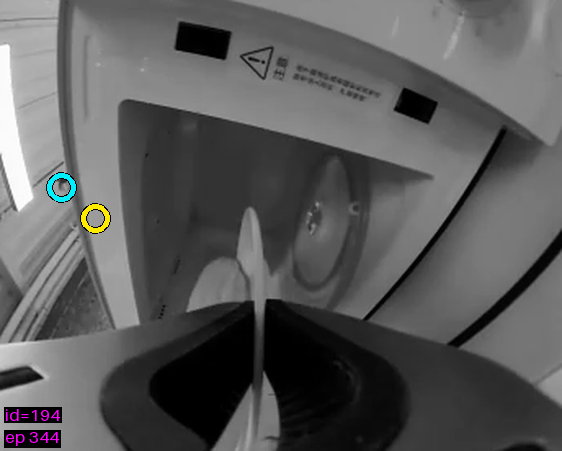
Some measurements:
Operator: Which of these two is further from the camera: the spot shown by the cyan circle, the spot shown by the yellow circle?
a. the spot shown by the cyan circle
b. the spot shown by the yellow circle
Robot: a. the spot shown by the cyan circle
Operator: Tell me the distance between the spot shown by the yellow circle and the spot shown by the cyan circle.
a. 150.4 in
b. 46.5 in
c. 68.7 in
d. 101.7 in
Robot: d. 101.7 in
